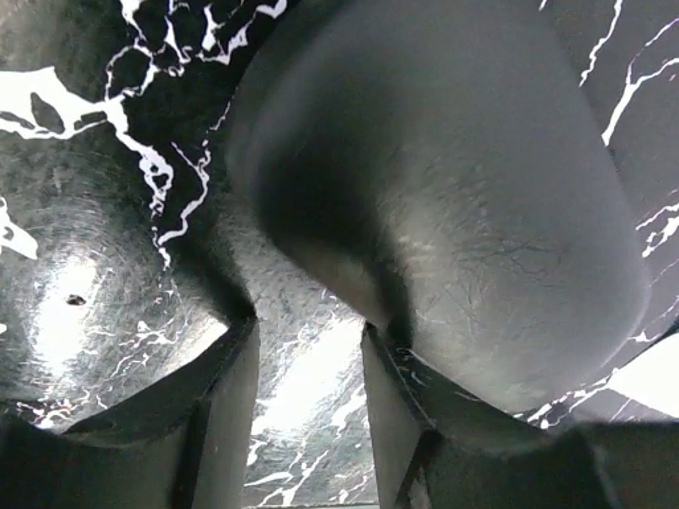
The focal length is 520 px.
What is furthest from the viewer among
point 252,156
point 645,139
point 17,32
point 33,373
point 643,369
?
point 643,369

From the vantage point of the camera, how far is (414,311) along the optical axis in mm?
139

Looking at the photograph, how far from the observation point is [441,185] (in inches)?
4.80

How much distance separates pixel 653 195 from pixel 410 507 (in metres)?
0.146

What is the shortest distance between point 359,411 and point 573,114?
132 millimetres

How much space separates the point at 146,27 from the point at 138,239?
48 millimetres

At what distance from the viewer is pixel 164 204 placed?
11.2 centimetres

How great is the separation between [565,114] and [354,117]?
0.188ft

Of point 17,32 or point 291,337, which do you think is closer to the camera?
point 17,32

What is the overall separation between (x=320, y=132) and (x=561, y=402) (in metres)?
0.226

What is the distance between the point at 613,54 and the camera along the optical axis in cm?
12.9

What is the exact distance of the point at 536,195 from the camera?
5.29 inches

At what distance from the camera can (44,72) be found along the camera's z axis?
87 mm

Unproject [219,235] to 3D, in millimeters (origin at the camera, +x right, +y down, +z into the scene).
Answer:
(-29, -4, 123)

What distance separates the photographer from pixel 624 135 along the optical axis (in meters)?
0.150

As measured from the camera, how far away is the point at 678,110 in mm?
151

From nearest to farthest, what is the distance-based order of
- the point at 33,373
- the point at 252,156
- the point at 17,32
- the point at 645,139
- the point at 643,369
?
1. the point at 17,32
2. the point at 252,156
3. the point at 33,373
4. the point at 645,139
5. the point at 643,369

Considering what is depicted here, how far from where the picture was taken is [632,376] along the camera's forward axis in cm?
27.9

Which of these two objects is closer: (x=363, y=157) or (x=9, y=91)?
(x=9, y=91)

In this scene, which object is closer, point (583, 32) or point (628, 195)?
point (583, 32)

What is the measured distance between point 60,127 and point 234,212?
0.041 meters

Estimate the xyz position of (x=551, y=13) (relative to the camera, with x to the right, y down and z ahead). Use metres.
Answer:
(0.046, -0.053, 0.115)

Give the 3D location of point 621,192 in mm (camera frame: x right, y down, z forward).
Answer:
(86, -19, 160)
